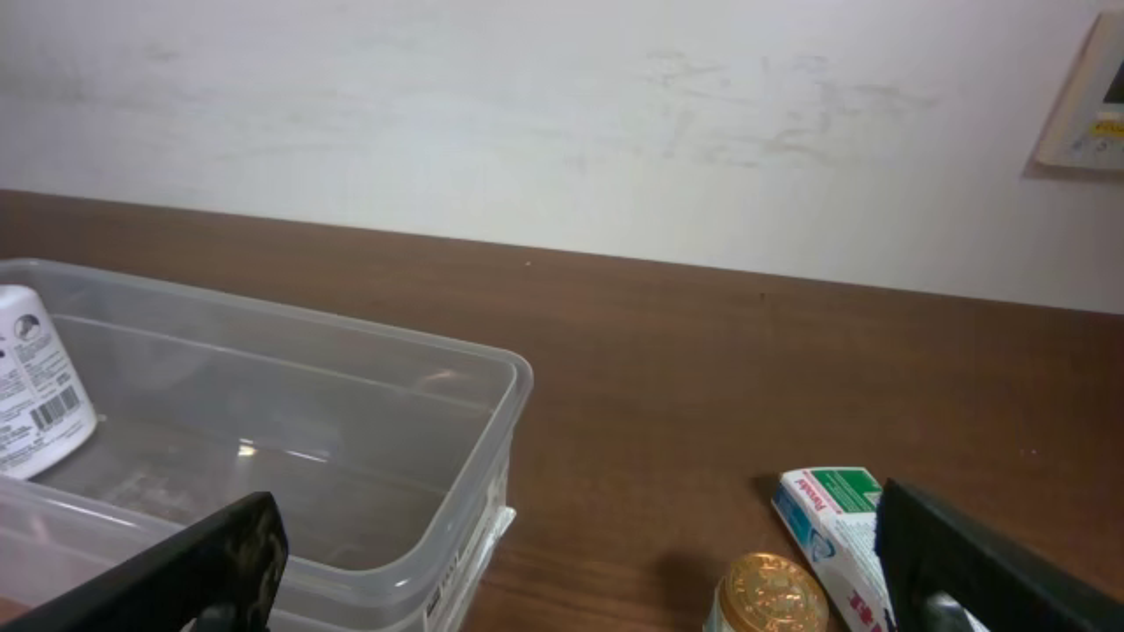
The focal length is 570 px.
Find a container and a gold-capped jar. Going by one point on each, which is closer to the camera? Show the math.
Container: pixel (338, 411), depth ≈ 30.8 cm
Gold-capped jar: pixel (770, 599), depth ≈ 21.9 cm
Comparison: 21.9 < 30.8
Closer: gold-capped jar
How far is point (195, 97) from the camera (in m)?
0.619
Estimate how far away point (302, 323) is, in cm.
28.6
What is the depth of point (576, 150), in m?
0.588
